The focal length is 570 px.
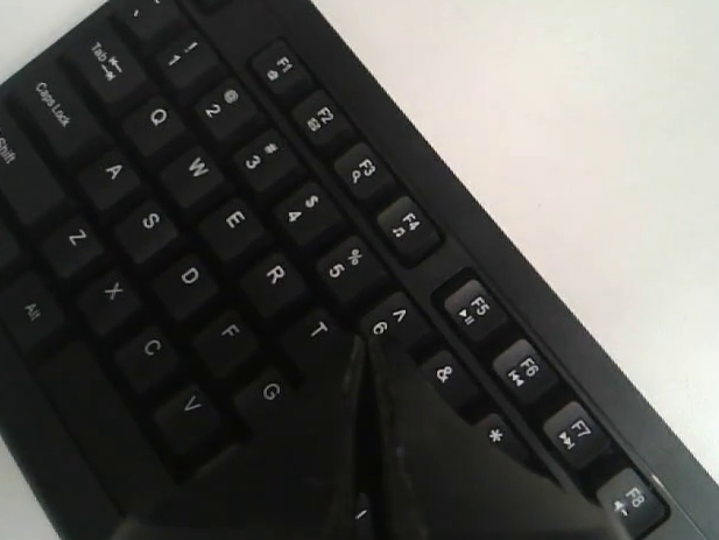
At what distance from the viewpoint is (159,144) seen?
162 millimetres

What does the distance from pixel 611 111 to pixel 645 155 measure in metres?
0.017

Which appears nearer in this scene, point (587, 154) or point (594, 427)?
point (594, 427)

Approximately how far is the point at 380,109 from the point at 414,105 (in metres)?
0.024

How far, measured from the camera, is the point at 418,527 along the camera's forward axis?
52 mm

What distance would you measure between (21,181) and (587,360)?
0.163 m

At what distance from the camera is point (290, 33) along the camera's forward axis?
0.165m

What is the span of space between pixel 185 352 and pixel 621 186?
0.136 metres

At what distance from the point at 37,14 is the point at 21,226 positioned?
0.261ft

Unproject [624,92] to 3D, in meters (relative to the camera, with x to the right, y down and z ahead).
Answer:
(0.082, -0.055, 0.178)

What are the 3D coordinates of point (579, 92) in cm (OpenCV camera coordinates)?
(6.9, -5.5, 17.9)

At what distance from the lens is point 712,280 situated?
0.559ft

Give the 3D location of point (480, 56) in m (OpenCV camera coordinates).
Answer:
(0.039, -0.068, 0.181)

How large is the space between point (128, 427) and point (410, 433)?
0.105 metres

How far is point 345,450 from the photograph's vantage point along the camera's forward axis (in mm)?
73

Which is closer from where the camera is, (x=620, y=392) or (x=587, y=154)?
(x=620, y=392)

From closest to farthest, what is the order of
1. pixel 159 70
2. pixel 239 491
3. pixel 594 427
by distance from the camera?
pixel 239 491, pixel 594 427, pixel 159 70

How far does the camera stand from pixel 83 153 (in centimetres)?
16.4

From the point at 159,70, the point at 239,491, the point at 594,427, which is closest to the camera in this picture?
the point at 239,491

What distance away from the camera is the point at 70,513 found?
16.0 centimetres

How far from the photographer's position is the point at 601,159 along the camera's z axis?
0.176 meters

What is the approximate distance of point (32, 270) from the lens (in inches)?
6.40

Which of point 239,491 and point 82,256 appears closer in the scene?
point 239,491
